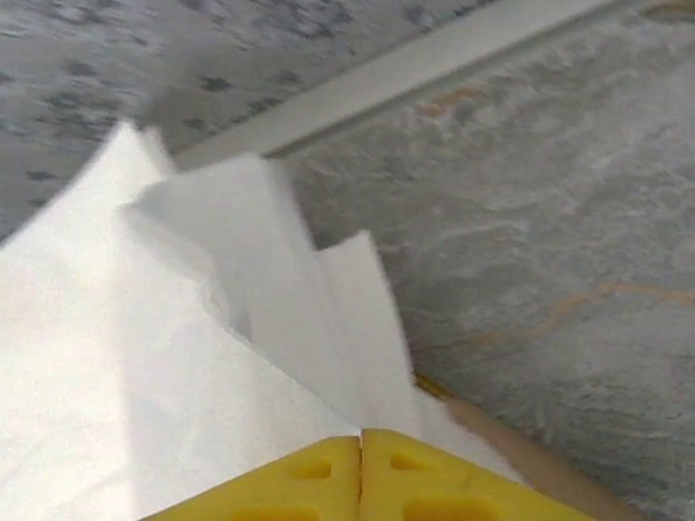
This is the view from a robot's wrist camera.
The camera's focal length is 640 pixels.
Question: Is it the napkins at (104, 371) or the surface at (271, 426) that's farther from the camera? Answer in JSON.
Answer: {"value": "napkins at (104, 371)"}

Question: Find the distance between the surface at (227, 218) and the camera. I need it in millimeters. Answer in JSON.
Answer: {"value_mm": 197}

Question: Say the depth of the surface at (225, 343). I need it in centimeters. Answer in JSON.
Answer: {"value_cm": 19.6}

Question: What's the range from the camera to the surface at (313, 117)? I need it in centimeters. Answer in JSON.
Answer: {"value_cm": 28.4}

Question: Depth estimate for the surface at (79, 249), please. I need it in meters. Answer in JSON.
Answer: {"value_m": 0.226}

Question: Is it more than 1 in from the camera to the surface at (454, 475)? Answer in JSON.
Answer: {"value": true}

